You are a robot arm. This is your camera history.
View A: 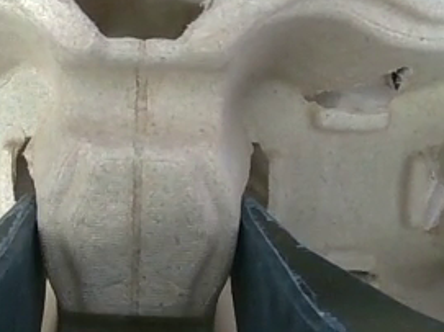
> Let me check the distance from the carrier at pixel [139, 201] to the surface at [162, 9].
0.063 m
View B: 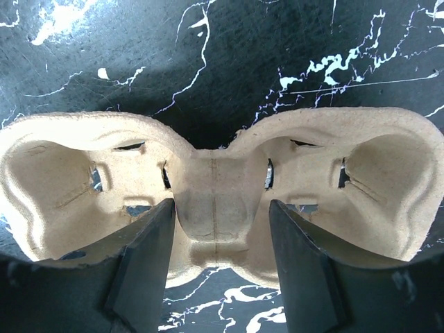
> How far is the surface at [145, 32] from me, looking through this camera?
0.134 m
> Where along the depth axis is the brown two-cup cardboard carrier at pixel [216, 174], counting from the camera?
0.121 m
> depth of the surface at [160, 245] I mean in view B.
0.113 m
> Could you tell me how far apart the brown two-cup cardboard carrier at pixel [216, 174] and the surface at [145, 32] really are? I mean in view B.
0.080 m
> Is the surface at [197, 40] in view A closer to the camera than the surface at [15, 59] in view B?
yes
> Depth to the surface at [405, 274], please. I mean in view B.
0.042 m
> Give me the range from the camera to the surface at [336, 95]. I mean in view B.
0.147 m
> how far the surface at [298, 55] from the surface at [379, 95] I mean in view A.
0.036 m
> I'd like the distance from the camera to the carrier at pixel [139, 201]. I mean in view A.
0.119 m
